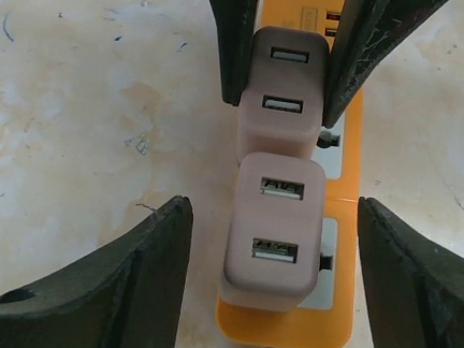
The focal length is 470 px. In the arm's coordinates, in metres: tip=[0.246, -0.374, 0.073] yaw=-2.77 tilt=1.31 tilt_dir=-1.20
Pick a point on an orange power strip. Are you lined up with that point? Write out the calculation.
Orange power strip: at (304, 329)
Going straight down, the gripper lands at: (272, 209)
Gap right in the image ~ 0.012 m
Gap up in the image ~ -0.034 m
Image right, in the arm's axes = (cos(yaw), sin(yaw)) = (cos(-2.77), sin(-2.77)) = (-0.932, -0.363)
Image up, in the arm's axes = (-sin(yaw), cos(yaw)) = (0.363, -0.932)
Move = gap right * image right + gap up * image up = 0.012 * (-0.932, -0.363) + (-0.034) * (0.363, -0.932) = (-0.024, 0.027) m
New position = tip + move = (0.246, -0.374) + (-0.024, 0.027) = (0.222, -0.347) m
Length of the move = sqrt((-0.024)**2 + 0.027**2) = 0.036 m
Lined up (within 0.02 m)? 0.036 >= 0.02, so no
